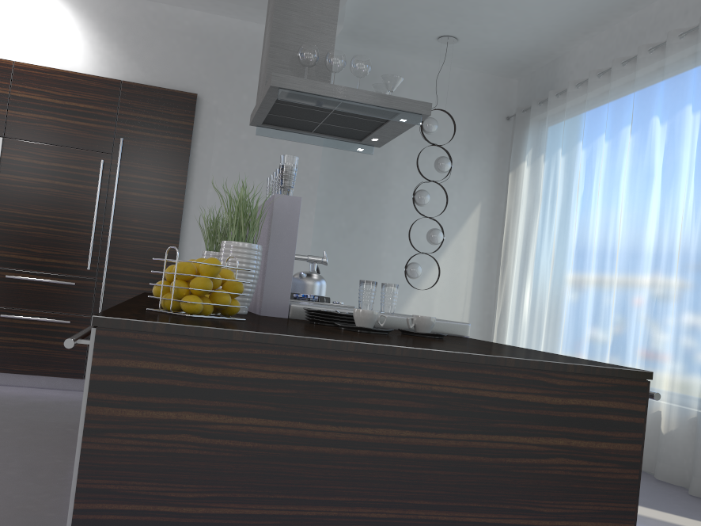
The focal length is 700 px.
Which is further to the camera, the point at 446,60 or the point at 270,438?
the point at 446,60

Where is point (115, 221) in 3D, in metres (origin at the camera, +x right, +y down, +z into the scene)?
(-1.88, -0.33, 5.59)

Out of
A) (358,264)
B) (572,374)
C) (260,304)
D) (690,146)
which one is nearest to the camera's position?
(572,374)

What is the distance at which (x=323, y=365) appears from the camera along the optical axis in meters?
1.48

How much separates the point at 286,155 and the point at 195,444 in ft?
4.74

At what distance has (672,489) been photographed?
14.5 feet

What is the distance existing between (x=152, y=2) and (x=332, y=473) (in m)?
5.25

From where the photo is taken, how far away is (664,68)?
5.10 metres

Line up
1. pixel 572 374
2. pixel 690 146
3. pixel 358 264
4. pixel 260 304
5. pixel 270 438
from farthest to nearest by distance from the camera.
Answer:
pixel 358 264 > pixel 690 146 > pixel 260 304 > pixel 572 374 > pixel 270 438

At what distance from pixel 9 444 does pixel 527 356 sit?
120 inches

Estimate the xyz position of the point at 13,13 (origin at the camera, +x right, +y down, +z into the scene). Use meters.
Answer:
(-2.64, -1.94, 5.50)

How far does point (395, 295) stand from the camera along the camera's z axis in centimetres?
278

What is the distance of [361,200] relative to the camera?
7080 millimetres

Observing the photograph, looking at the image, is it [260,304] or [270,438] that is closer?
[270,438]

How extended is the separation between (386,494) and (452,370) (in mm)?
304

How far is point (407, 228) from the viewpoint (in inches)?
283

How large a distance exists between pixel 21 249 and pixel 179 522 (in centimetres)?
462

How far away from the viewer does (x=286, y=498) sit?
1.45 m

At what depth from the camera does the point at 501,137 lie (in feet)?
24.6

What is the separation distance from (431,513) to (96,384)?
0.76 m

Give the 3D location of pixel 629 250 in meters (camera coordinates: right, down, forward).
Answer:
(2.06, -0.09, 5.21)

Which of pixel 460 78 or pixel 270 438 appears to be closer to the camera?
pixel 270 438

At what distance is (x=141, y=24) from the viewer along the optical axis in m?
5.75
